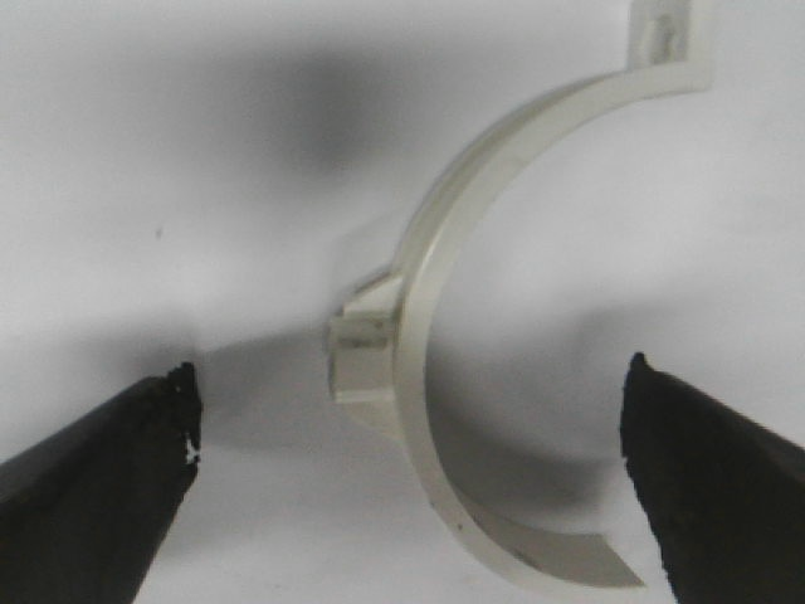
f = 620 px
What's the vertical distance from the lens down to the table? 0.135 metres
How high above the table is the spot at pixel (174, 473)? 0.034 metres
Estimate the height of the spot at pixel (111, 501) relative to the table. 0.054 metres
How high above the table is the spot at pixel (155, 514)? 0.043 metres
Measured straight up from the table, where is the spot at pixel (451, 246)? 0.018 metres
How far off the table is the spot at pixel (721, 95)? 0.000 metres
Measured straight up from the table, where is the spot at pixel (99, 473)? 0.056 metres
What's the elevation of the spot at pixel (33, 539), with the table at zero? 0.070 metres
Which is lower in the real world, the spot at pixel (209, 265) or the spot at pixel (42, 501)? The spot at pixel (209, 265)
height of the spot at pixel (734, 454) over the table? 0.073 metres
